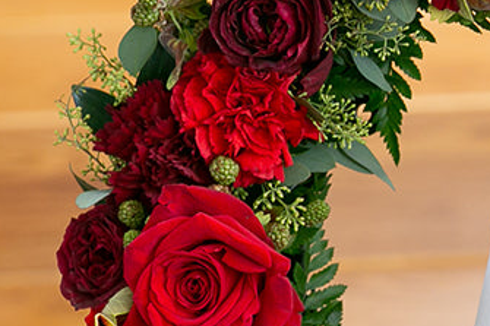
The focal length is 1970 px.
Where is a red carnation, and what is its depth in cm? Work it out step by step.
Location: (242, 116)
Opposite edges: (180, 75), (291, 157)
Size in the image = √((291 − 180)² + (157 − 75)²) = 138 px
True size ≈ 6.4 cm
Distance = focal length × true size ÷ size in the image = 1970 × 6.4 ÷ 138 = 91.4 cm
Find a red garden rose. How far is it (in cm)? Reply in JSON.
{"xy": [208, 290], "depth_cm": 87.4}
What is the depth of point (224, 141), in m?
0.913
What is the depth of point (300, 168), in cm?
93.1
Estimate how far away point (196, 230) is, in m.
0.874
